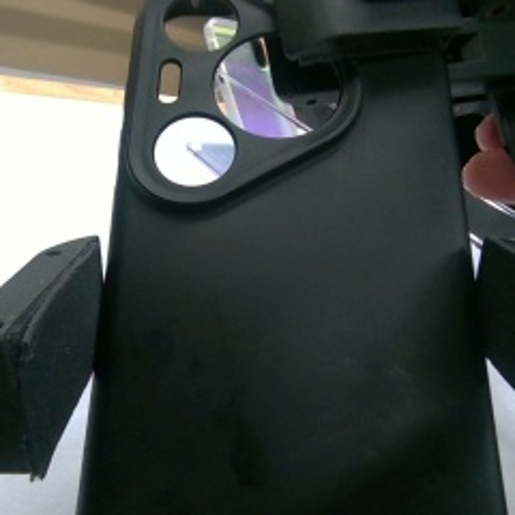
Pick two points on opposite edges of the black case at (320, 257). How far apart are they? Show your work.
True span ≈ 7.2 cm
Edge pixels: (109, 256), (468, 258)
Apparent span = sqrt((468 - 109)^2 + (258 - 256)^2) = 359 px
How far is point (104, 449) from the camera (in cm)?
8.3
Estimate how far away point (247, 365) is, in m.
0.086
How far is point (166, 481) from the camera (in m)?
0.081
